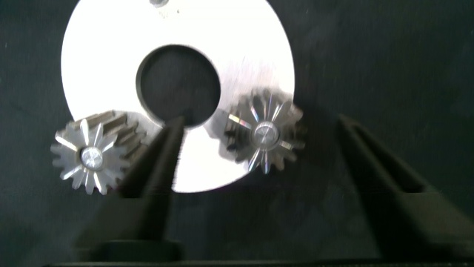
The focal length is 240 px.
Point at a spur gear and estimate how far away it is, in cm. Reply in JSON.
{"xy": [98, 148], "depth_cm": 12.4}
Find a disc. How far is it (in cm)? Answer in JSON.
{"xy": [119, 29], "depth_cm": 13.3}
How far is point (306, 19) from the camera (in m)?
0.138
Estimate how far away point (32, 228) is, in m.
0.182
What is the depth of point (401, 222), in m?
0.074
